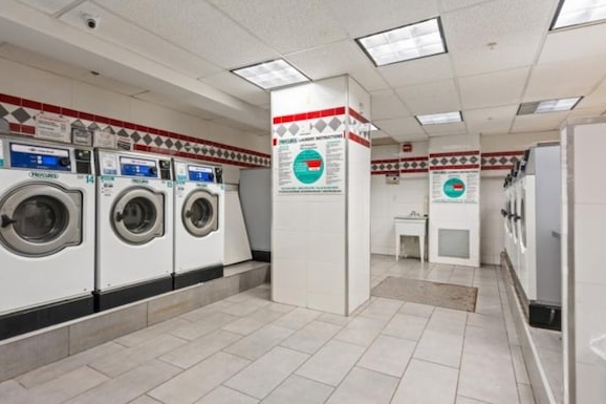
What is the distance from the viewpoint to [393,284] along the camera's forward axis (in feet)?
15.0

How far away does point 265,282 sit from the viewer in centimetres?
457

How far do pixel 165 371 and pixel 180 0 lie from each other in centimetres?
251

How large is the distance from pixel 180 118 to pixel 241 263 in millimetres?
2289

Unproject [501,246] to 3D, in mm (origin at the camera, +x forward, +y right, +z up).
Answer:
(6272, 3863, -861)

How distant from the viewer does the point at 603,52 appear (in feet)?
9.52

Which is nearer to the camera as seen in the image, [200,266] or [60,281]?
[60,281]

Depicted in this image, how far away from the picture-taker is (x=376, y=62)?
311cm

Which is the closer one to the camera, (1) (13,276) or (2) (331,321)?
(1) (13,276)

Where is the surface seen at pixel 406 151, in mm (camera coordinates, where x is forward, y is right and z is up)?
(7073, 2259, 1099)

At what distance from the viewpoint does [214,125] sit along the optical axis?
16.9 feet

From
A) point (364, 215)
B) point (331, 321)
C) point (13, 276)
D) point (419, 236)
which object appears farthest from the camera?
point (419, 236)

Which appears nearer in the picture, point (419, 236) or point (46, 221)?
point (46, 221)

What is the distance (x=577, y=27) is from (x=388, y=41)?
1376 millimetres

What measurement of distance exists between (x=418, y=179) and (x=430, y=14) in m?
5.06

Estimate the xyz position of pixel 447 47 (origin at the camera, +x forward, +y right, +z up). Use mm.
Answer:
(2813, 1243, 1329)

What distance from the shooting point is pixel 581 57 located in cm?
298

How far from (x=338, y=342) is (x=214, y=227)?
190 centimetres

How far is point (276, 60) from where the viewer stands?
9.99 ft

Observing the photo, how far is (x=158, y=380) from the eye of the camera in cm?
204

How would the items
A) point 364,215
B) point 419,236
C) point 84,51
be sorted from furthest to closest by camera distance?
point 419,236 > point 364,215 > point 84,51

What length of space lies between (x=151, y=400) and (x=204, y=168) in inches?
94.6

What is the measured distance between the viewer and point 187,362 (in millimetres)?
2276
